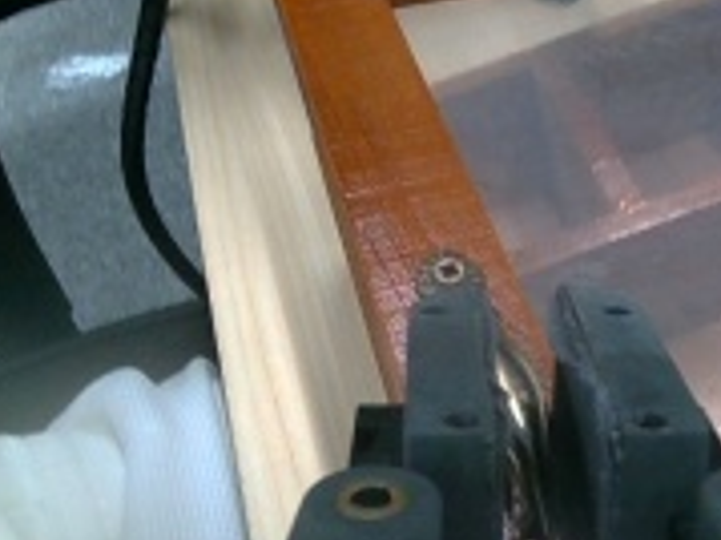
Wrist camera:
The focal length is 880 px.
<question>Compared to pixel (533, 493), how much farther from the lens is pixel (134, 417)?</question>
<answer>27 cm.</answer>
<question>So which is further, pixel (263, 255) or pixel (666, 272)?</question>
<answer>Pixel (263, 255).</answer>
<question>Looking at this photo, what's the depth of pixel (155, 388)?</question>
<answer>38 cm.</answer>
